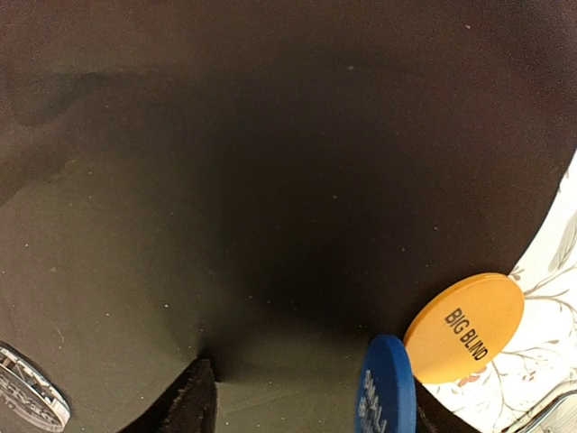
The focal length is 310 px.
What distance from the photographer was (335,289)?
0.08 meters

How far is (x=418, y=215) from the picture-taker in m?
0.07

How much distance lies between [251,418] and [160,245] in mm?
79

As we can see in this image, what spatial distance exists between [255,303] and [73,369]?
9.2 cm

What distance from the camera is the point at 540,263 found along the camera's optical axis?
8.1 centimetres

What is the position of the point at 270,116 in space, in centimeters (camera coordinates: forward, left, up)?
(6.5, 0.4, 2.1)

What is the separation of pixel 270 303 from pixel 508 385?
0.415 feet

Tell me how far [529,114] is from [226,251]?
0.09 meters

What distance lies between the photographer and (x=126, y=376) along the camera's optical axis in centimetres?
9.5

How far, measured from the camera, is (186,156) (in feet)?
0.22

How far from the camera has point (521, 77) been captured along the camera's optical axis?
60 mm

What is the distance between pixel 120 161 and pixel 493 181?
9.7 centimetres

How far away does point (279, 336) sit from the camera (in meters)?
0.09

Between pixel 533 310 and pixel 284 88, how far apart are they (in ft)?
0.39

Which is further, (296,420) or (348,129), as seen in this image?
(296,420)

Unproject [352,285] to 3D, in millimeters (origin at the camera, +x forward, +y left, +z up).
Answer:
(80, -17, -19)

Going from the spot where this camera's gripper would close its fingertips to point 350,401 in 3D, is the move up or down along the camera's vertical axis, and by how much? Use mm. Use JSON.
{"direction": "down", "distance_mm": 18}

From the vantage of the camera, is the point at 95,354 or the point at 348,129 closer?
the point at 348,129

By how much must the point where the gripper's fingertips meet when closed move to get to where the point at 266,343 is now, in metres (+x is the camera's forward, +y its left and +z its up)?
(-0.006, 0.008, 0.014)

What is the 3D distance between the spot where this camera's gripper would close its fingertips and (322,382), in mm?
11

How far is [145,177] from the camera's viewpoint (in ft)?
0.23

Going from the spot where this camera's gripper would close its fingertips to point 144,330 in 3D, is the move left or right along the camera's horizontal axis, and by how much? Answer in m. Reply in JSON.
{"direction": "left", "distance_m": 0.048}

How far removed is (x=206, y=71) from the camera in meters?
0.06

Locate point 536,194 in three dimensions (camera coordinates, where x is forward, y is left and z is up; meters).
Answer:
(0.072, -0.075, 0.006)

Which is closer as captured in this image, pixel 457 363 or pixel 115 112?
pixel 115 112
